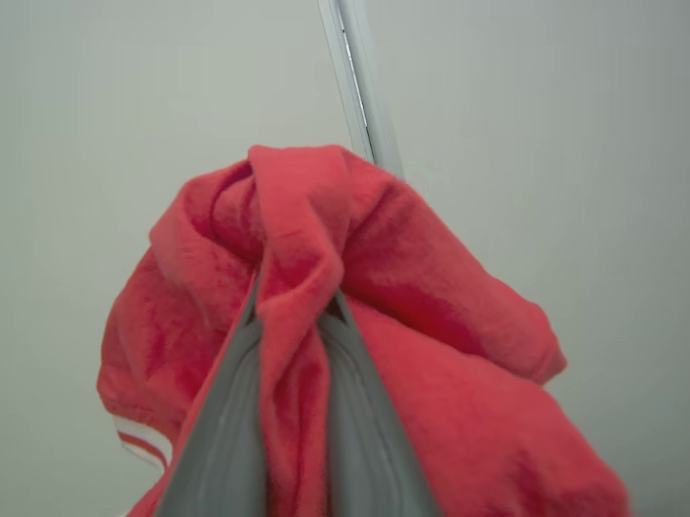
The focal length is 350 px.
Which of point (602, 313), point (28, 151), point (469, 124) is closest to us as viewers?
point (28, 151)

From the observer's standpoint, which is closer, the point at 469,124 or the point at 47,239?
the point at 47,239

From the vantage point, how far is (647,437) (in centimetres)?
67.4

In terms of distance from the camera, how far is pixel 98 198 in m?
0.457

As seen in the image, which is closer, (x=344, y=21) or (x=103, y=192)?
(x=103, y=192)

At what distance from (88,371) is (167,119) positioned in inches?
14.87

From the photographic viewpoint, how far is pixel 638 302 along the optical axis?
0.666 metres

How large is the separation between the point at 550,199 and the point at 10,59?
34.09 inches

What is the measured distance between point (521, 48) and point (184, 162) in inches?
22.77

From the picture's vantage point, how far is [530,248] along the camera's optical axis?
612 mm

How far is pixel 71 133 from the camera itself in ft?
1.473

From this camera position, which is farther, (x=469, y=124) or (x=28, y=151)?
(x=469, y=124)

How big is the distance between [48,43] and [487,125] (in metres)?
0.685

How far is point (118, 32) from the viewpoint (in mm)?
468

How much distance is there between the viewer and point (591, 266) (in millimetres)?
642

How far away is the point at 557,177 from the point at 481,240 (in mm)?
179

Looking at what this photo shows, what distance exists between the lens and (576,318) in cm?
63.5

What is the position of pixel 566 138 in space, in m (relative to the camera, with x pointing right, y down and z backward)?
(0.373, -0.203, -0.626)

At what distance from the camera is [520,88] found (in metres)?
0.601

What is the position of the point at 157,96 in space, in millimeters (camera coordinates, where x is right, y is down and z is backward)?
(-277, -240, -481)

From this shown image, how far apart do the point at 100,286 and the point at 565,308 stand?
28.86 inches

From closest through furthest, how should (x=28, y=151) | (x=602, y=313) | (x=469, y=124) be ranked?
(x=28, y=151) → (x=469, y=124) → (x=602, y=313)

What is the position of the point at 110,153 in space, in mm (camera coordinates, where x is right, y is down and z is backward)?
(-338, -152, -463)
